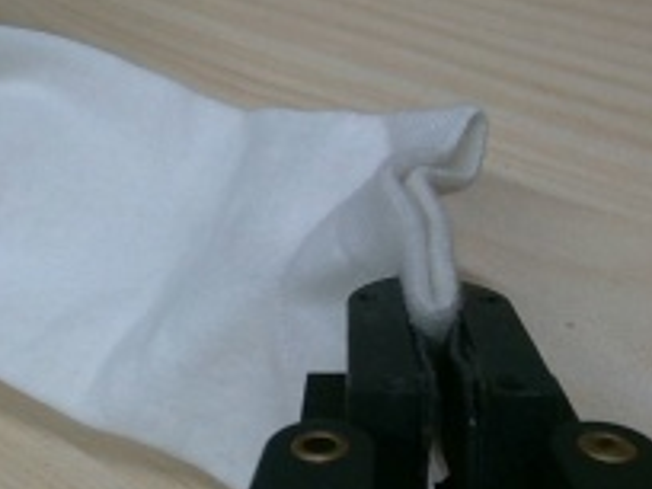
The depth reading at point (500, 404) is 7 centimeters.
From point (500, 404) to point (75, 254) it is 13 centimeters.
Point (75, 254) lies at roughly 17 centimeters from the camera.
